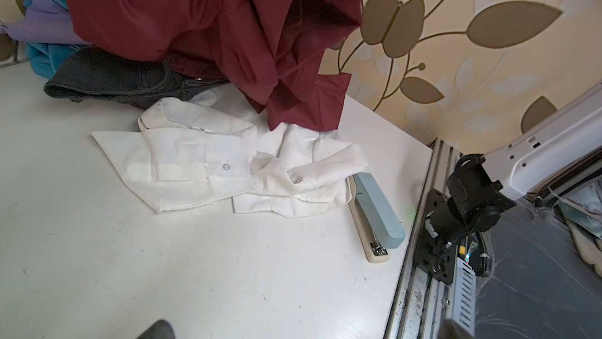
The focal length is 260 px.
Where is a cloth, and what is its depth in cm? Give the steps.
Location: (243, 14)
Edge pixels: (84, 39), (341, 39)
Size in pixels = 341 - 84 = 257 px
Physical size ≈ 32.4 cm
Depth = focal length × physical size / size in pixels = 260 × 32.4 / 257 = 32.8 cm
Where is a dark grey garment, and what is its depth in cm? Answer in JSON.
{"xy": [99, 75], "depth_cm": 36.5}
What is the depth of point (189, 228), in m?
0.359
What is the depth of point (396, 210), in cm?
50.2
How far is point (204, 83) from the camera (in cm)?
42.7
